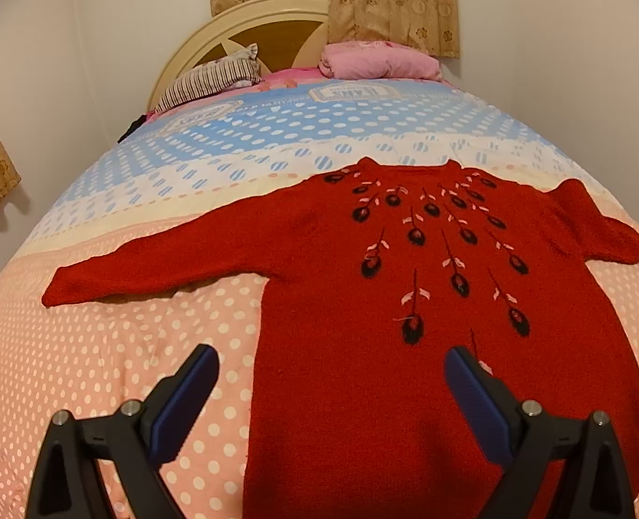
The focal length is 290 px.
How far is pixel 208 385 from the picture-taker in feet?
0.310

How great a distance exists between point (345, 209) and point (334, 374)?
21.7 cm

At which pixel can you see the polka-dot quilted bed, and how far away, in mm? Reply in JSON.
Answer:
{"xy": [103, 369], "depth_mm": 220}

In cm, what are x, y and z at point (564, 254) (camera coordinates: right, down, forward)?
(29.4, -0.9, 25.4)

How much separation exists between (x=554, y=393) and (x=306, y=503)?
0.203 meters

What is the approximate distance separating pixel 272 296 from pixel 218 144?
51.6cm

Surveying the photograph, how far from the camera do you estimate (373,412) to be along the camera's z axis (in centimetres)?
17.4

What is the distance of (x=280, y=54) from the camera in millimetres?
1392

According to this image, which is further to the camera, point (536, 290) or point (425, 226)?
point (425, 226)

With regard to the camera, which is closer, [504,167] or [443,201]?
[443,201]

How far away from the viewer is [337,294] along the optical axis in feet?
0.833

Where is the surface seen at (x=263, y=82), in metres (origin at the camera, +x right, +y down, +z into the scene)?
(-0.296, -0.910, 1.260)

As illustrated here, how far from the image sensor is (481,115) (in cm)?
66.7

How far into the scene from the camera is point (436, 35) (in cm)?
124.8

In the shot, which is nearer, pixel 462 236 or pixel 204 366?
pixel 204 366

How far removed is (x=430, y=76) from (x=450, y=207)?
1137mm

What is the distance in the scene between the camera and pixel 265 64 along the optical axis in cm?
143.2

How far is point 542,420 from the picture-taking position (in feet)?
0.169
